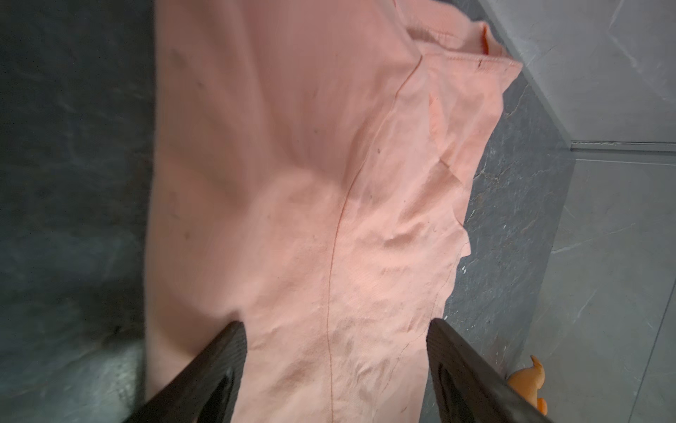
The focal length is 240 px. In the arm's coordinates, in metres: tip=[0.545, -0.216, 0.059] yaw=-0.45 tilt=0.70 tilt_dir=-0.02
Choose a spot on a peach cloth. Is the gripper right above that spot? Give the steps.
Peach cloth: pixel (329, 109)
Spot straight below the gripper: (296, 300)
Offset right in the image ≈ 0.016 m
Offset up in the image ≈ 0.087 m
Image right, in the arm's axes = (cos(yaw), sin(yaw)) = (cos(-0.45), sin(-0.45)) = (0.900, -0.435)
Image up, in the arm's axes = (-sin(yaw), cos(yaw)) = (0.435, 0.900)
Move = offset right · image right + offset up · image up = 0.016 · (0.900, -0.435) + 0.087 · (0.435, 0.900) = (0.052, 0.071) m
New position = tip + move = (0.545, -0.216) + (0.052, 0.071) = (0.597, -0.145) m
Distance to move = √(0.052² + 0.071²) = 0.088 m
Lined up (within 0.02 m)? 0.088 ≥ 0.02, so no
